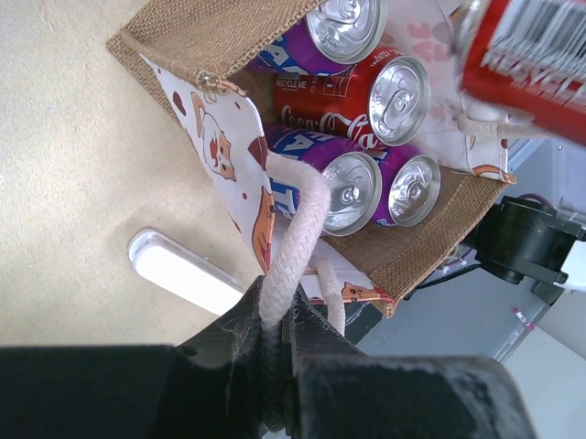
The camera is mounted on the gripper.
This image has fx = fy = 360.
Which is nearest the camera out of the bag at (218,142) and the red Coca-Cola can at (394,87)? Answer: The bag
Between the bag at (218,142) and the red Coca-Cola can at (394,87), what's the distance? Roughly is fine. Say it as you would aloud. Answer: One hundred seventeen millimetres
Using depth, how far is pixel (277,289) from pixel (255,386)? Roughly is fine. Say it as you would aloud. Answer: Thirty millimetres
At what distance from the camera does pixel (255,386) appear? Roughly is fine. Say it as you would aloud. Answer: Seventy-two millimetres
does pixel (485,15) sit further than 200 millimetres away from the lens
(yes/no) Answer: No
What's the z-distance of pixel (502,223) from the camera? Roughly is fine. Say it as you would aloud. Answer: Three hundred eighty-one millimetres
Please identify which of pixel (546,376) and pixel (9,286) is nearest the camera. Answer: Pixel (9,286)
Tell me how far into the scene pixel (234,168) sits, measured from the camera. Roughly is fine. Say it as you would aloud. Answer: One hundred sixty-five millimetres
